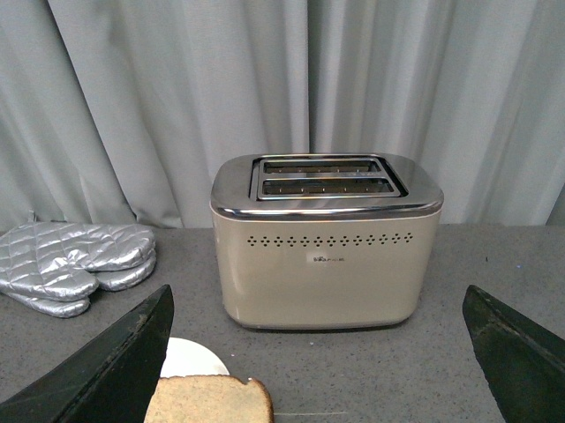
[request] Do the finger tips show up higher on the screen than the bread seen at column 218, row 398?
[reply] Yes.
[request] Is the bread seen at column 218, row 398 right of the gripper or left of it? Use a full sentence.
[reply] Compared with the jaws, the bread seen at column 218, row 398 is off to the left.
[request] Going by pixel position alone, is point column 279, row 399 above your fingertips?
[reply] No.
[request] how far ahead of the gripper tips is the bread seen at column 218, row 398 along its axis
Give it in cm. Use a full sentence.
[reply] Along where the gripper points, the separation between its tips and the bread seen at column 218, row 398 is 12.7 centimetres.
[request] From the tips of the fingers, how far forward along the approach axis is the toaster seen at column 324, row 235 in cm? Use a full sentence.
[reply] The gripper's remaining advance to be level with the toaster seen at column 324, row 235 is 21.7 centimetres.
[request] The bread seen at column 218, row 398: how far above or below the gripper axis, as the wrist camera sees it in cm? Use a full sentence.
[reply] Viewed through the wrist-mounted camera, the bread seen at column 218, row 398 is displaced vertically from the gripper's boresight by 25.3 centimetres down.
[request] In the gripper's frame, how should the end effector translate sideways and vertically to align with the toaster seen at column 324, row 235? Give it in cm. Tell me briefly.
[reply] Move 3.2 centimetres to the right and 12.3 centimetres down.
